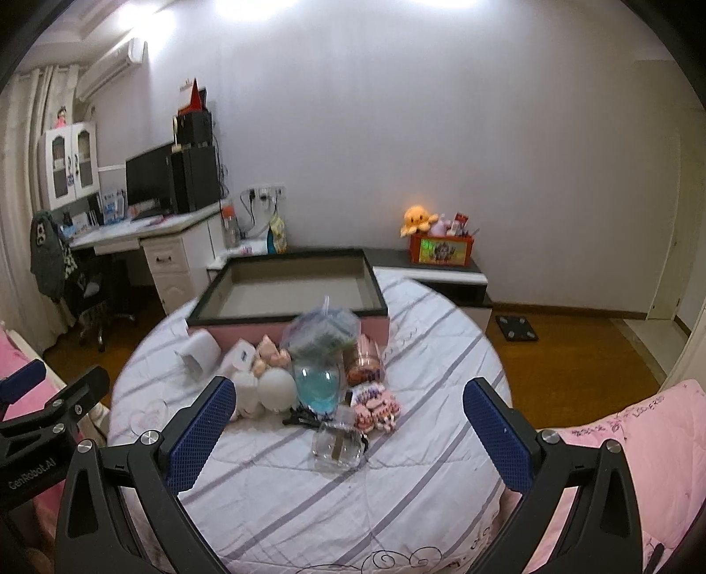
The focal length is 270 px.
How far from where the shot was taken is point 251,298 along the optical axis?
0.481m

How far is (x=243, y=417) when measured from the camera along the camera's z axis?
265mm

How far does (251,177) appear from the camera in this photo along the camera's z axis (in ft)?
4.732

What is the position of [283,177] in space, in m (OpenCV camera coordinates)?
(-0.374, -0.728, 1.432)

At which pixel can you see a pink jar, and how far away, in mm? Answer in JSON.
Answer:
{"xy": [365, 363], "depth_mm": 295}

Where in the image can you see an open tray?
(287, 311)

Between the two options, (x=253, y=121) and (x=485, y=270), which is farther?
(x=485, y=270)

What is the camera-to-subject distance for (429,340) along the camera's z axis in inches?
14.84

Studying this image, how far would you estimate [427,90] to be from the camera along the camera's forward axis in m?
1.094

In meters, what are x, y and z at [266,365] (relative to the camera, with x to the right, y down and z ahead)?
(-0.086, 0.066, 0.276)

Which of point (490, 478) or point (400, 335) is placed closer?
point (490, 478)

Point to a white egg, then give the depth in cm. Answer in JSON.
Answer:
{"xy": [277, 390], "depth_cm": 26.1}

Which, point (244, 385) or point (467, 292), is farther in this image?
point (467, 292)

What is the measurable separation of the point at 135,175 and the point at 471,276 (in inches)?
86.42

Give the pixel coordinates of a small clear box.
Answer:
(338, 446)

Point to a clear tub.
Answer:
(321, 332)

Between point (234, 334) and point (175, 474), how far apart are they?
0.305 metres

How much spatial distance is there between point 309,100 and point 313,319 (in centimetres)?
144.6

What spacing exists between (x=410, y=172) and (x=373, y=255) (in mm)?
518

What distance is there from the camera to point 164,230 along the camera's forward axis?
1.070 meters

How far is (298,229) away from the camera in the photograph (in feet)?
5.203

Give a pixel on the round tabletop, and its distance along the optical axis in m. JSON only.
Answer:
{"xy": [433, 336], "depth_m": 0.385}

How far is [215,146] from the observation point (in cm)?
132.3
